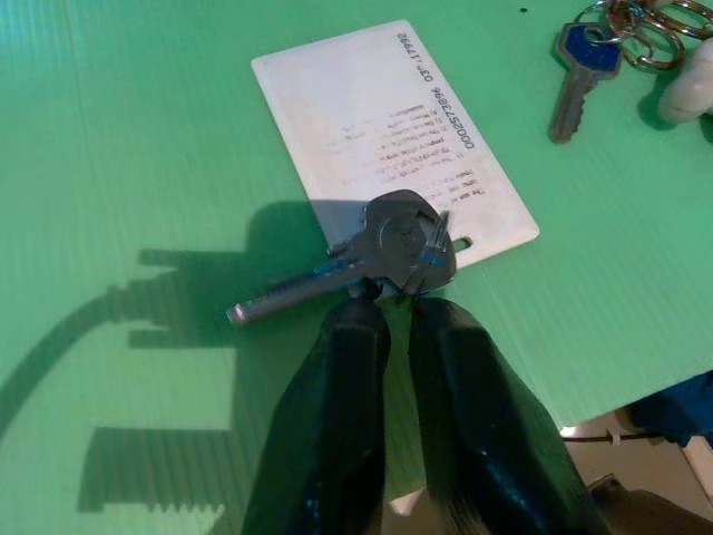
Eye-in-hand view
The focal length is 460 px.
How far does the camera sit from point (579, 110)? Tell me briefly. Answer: Estimated at 0.144 m.
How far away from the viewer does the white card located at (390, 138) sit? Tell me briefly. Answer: Looks like 0.134 m.
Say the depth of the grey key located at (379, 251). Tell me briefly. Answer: Close to 0.110 m.
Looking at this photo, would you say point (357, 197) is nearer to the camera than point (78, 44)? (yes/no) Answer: yes
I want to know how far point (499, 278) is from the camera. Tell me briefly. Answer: 0.122 m from the camera.
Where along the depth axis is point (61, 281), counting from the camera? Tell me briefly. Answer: Maybe 0.116 m.
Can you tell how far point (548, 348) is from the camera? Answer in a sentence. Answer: It's about 0.116 m away.
